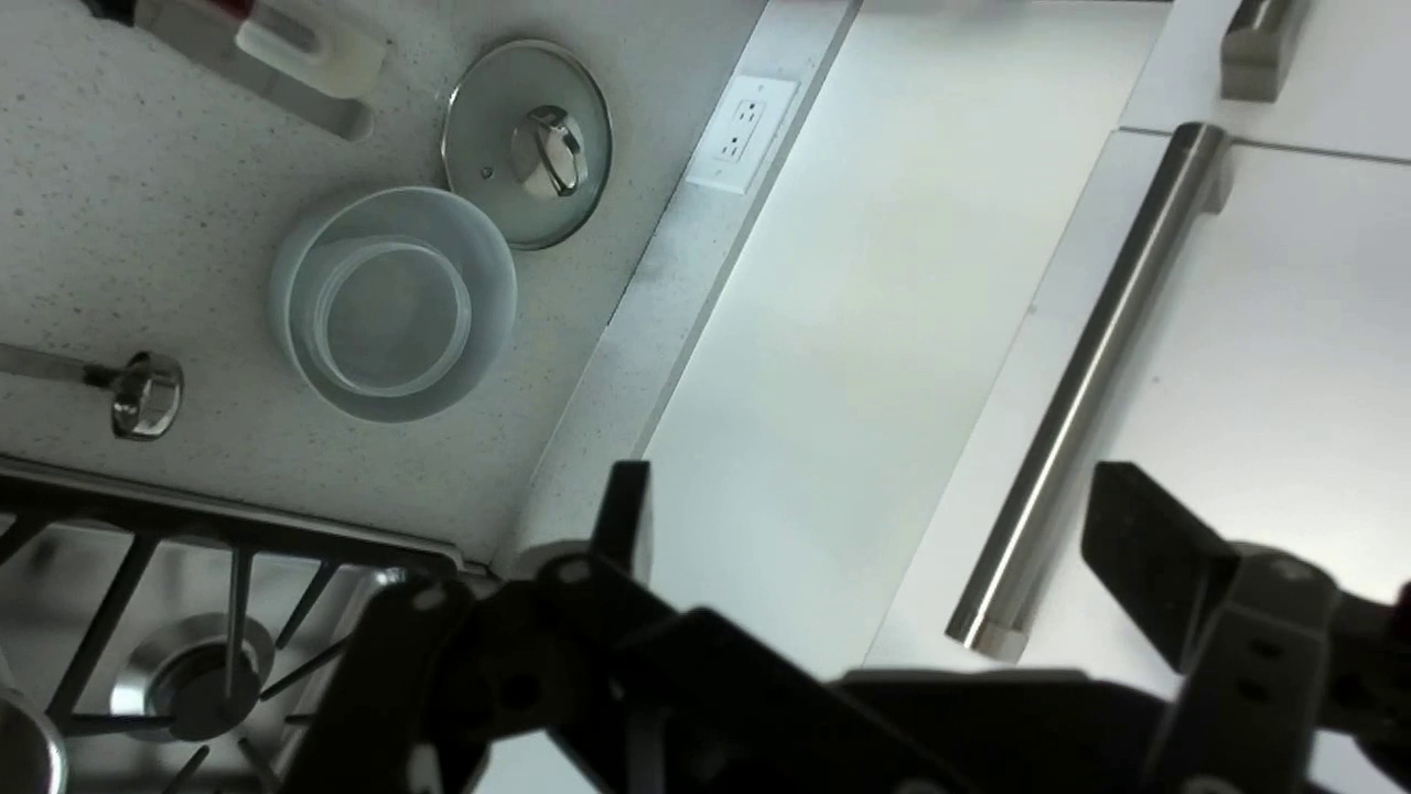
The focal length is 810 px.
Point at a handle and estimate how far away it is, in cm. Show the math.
Position in the image: (992, 619)
Endpoints: (979, 650), (1214, 126)
Size in pixels = √((1214 − 979)² + (650 − 126)²) = 574 px
Actual size ≈ 17.4 cm
Depth = focal length × actual size / size in pixels = 810 × 17.4 / 574 = 24.6 cm
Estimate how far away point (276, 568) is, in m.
0.64
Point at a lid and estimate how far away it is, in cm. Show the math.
Position in the image: (526, 141)
Endpoints: (464, 75), (596, 203)
Size in pixels = √((596 − 464)² + (203 − 75)²) = 184 px
Actual size ≈ 16.4 cm
Depth = focal length × actual size / size in pixels = 810 × 16.4 / 184 = 72.2 cm
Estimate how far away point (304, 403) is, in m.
0.62
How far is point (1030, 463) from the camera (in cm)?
25.0
